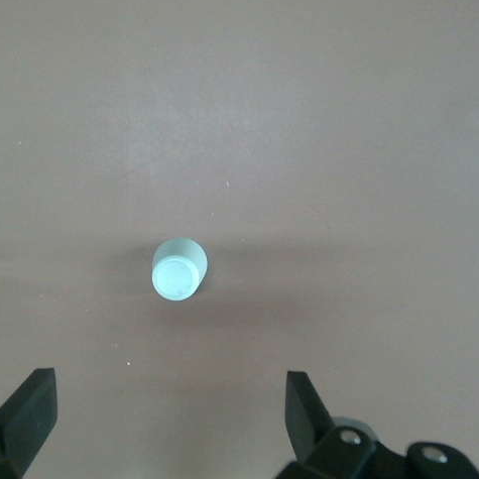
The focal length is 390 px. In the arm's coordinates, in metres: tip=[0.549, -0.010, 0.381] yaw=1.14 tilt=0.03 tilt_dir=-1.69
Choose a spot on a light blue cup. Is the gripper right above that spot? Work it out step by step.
Light blue cup: at (180, 266)
Going straight down, the gripper lands at: (197, 250)
Error right in the image ≈ -0.019 m
Error up in the image ≈ -0.010 m
Image right, in the arm's axes = (cos(yaw), sin(yaw)) = (cos(1.14), sin(1.14)) = (0.418, 0.909)
Image up, in the arm's axes = (-sin(yaw), cos(yaw)) = (-0.909, 0.418)
Move = error right · image right + error up · image up = -0.019 · (0.418, 0.909) + (-0.010) · (-0.909, 0.418) = (0.001, -0.021) m
Goal = tip + move = (0.549, -0.010) + (0.001, -0.021) = (0.550, -0.031) m
Length of the move = √(0.001² + (-0.021)²) = 0.021 m
Lined up (within 0.02 m)? 0.021 ≥ 0.02, so no
